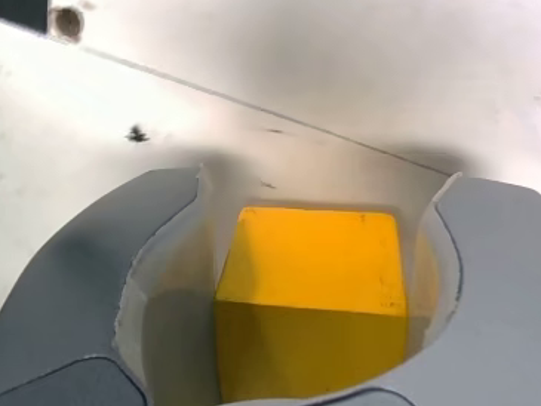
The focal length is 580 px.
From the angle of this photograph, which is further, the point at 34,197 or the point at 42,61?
the point at 34,197

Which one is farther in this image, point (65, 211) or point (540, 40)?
point (65, 211)

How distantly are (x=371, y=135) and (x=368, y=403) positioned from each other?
0.104m

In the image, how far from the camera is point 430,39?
0.144 m

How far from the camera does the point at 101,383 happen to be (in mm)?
70

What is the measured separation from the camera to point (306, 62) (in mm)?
148

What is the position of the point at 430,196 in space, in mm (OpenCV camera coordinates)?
(44, -2, 164)

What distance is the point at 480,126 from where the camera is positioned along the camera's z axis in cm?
15.3

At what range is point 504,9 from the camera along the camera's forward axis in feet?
0.456

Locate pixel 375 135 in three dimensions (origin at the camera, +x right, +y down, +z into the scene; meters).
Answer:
(0.027, -0.018, 0.157)

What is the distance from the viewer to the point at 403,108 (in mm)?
152

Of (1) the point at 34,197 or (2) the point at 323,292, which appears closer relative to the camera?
(2) the point at 323,292

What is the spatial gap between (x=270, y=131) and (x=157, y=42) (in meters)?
0.038

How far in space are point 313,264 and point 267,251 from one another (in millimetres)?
12

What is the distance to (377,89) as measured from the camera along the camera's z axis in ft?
0.494

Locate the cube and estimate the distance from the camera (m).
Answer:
(310,300), 0.124 m

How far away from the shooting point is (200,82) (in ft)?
0.502
